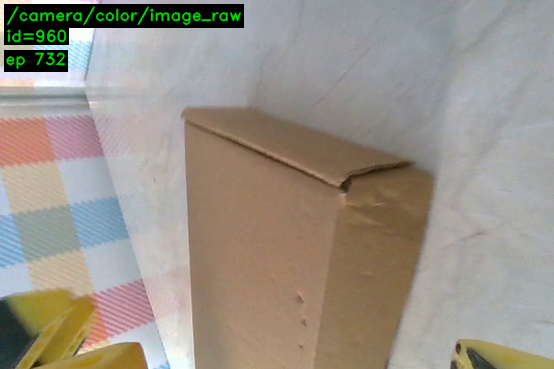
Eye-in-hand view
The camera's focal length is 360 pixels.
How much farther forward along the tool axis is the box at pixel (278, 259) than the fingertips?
Around 0.110 m
